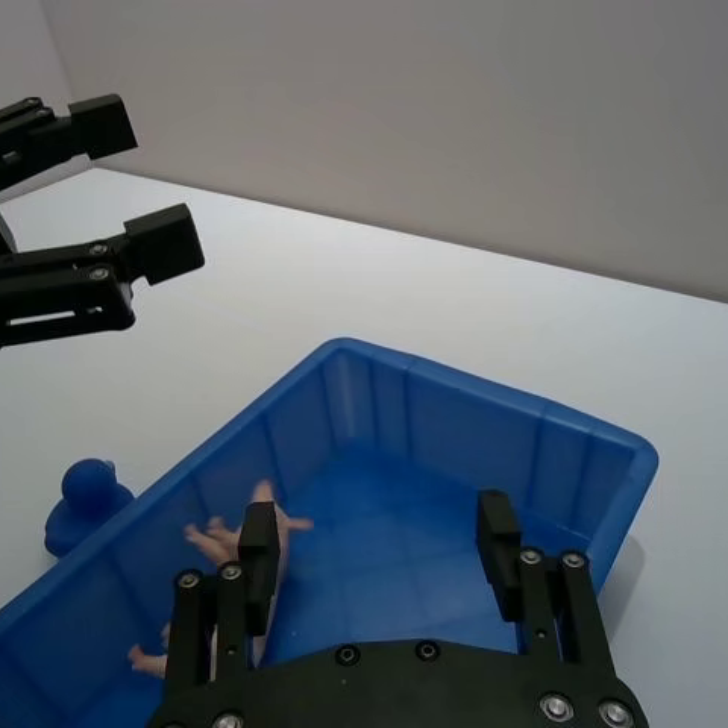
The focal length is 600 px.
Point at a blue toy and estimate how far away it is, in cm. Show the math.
Location: (94, 496)
Opposite edges: (46, 529), (114, 473)
Size in pixels = √((114 - 46)² + (529 - 473)²) = 88 px
Actual size ≈ 4.4 cm
Depth = focal length · actual size / size in pixels = 600 · 4.4 / 88 = 30.0 cm
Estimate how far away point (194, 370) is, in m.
0.453
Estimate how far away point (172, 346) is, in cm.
47.9
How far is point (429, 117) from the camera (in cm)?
51.5
